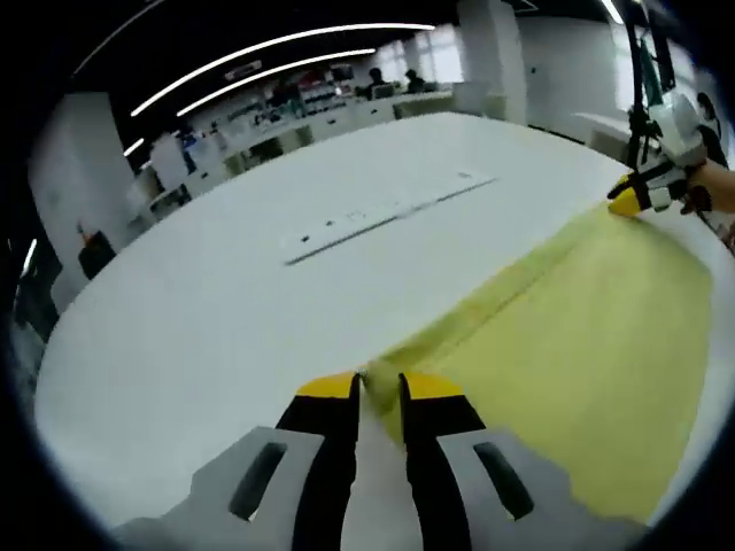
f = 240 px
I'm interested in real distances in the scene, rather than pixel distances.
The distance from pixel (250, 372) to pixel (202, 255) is 23.5 cm.
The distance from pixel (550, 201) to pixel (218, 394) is 38.2 cm.
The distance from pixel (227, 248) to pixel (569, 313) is 36.7 cm.
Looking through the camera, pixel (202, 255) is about 28.5 cm away.
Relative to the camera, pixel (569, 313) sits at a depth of 12.3 cm.
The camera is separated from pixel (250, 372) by 14.3 cm.
